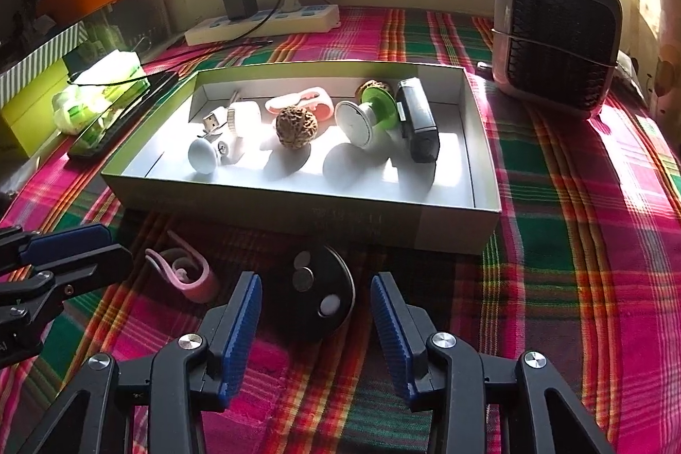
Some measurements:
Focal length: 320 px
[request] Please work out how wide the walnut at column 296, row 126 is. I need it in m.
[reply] ~0.029 m
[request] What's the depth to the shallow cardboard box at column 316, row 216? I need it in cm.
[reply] ~15.3 cm
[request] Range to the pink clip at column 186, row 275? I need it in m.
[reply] ~0.153 m
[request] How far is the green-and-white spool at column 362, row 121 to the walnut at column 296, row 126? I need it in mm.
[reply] ~43 mm
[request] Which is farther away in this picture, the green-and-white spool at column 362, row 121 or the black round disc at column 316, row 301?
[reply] The green-and-white spool
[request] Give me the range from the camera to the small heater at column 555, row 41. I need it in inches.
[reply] ~6.7 in
